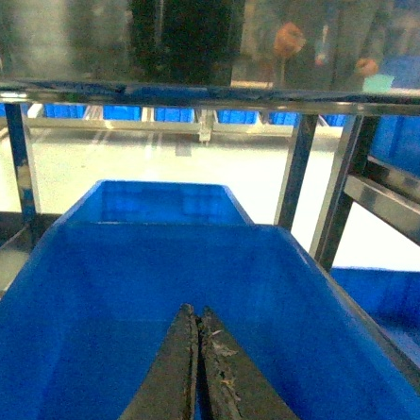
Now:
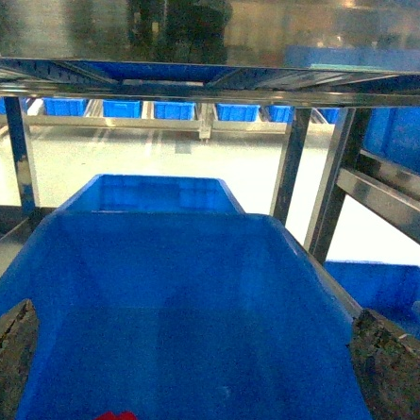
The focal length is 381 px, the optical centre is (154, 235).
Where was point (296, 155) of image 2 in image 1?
[303, 160]
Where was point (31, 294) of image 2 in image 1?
[35, 312]
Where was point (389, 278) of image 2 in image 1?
[394, 285]
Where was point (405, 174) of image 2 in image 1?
[414, 181]
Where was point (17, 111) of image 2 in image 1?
[17, 115]
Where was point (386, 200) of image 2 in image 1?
[394, 207]
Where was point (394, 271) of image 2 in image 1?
[399, 277]
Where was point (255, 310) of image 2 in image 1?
[264, 324]
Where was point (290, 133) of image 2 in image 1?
[296, 140]
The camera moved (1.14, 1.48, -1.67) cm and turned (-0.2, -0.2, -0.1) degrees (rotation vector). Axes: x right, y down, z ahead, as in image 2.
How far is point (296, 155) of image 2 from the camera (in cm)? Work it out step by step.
In image 1: (303, 160)
Lens distortion: small
Without the rotation = (303, 160) rotated by (0.2, 0.2, 0.1) degrees = (305, 159)
Disparity in x = 305 − 296 = 9 px, too small to triangulate
Depth by eye ≈ 91.5 cm
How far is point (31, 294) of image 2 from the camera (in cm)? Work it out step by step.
In image 1: (35, 312)
Lens distortion: small
Without the rotation = (35, 312) rotated by (0.2, 0.2, 0.1) degrees = (36, 310)
Disparity in y = 310 − 294 = 16 px
Pixels from centre = 310 − 235 = 75 px
Depth = (focal length × move down − pixels from centre × move ahead) / disparity = (381 × 1.48 − 75 × (-1.67)) / 16 = (563.88 − (-125.25)) / 16 = 689.13 / 16 = 43.1 cm
